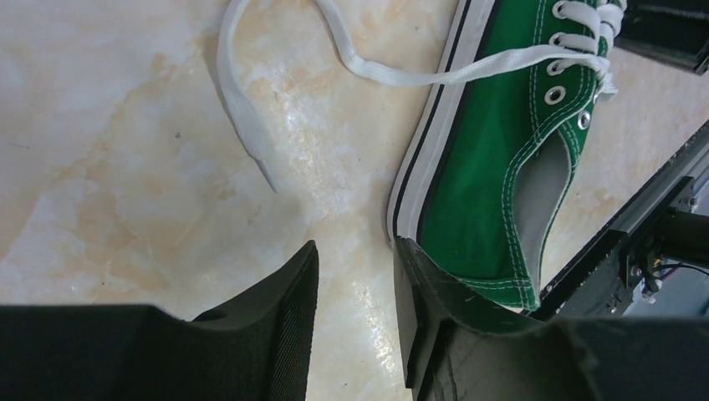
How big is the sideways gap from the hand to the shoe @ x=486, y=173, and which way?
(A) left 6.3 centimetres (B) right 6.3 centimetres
B
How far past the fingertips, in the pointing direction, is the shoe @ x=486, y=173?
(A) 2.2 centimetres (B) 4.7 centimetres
B
